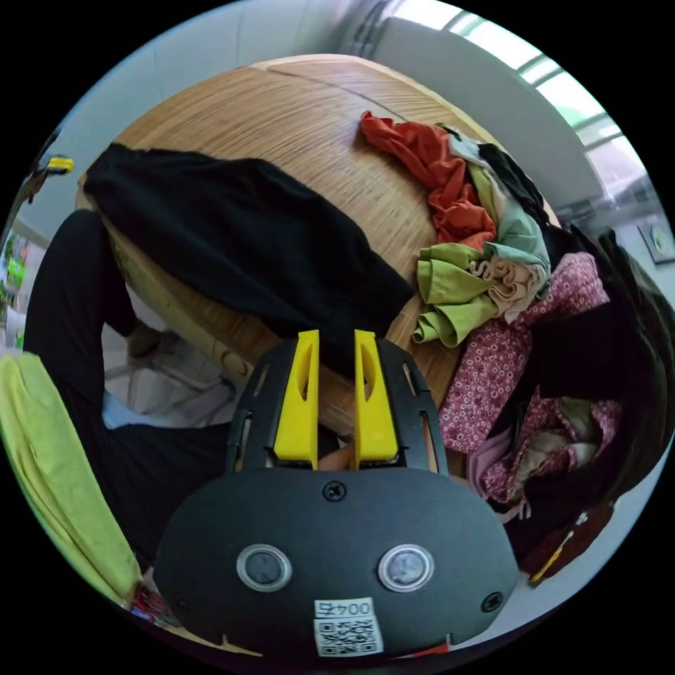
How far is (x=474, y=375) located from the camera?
1.287 ft

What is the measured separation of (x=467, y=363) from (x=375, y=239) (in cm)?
35.0

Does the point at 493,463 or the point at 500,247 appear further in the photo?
the point at 493,463

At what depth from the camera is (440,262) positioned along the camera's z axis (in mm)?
368

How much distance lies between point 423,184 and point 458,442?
71.1 cm

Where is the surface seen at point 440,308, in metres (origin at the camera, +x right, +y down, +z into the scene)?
(0.212, -0.076, 0.377)

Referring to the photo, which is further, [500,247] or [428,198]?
[428,198]

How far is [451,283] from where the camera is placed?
0.370 meters

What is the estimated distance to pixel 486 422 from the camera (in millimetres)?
393

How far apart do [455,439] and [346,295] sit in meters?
0.395

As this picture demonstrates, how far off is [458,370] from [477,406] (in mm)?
105

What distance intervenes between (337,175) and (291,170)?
11.0 cm

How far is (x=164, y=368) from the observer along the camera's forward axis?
2.374 ft

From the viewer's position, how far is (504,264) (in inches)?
13.59

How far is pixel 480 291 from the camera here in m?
0.374

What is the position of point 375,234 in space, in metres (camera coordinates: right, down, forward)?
(0.080, -0.243, 0.391)

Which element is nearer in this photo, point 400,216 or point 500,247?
point 500,247

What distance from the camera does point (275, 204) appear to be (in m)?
0.314

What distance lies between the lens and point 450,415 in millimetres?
380

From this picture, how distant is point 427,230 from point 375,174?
0.207 meters

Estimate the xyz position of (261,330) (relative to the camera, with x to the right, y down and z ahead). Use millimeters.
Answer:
(-137, -24, 326)
